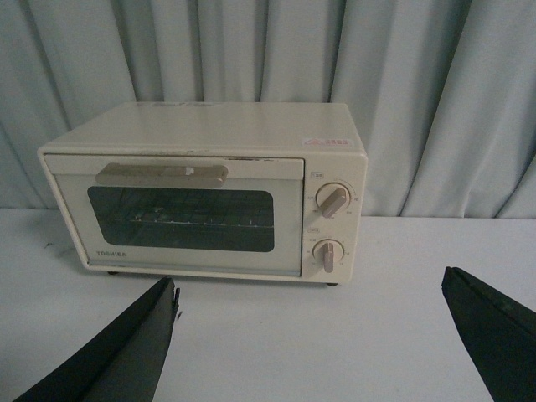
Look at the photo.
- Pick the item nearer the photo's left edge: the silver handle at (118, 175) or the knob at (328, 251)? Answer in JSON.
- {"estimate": "the silver handle"}
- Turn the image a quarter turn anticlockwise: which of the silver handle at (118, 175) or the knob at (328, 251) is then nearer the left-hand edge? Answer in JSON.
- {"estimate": "the silver handle"}
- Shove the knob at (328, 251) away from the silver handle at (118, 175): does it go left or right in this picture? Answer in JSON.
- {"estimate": "right"}
